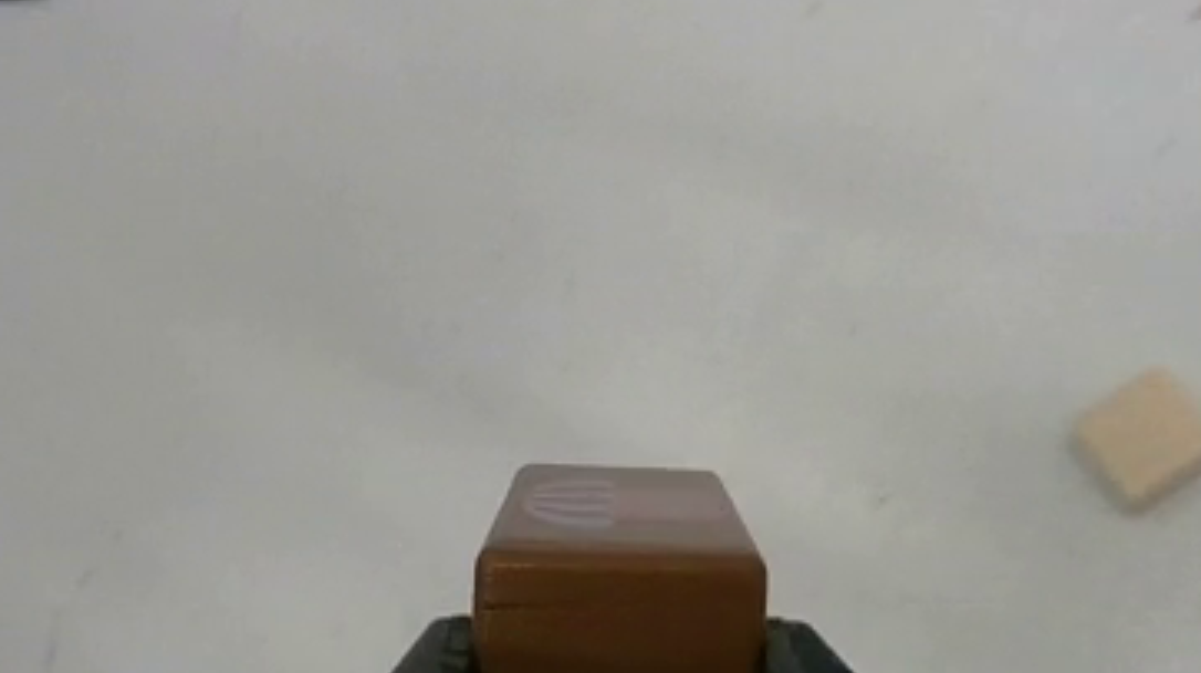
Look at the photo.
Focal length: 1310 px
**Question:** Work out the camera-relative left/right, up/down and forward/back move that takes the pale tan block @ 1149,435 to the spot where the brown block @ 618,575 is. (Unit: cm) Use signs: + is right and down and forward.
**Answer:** -14.3, 1.9, -22.9

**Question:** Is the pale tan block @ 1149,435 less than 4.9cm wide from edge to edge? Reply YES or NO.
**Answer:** YES.

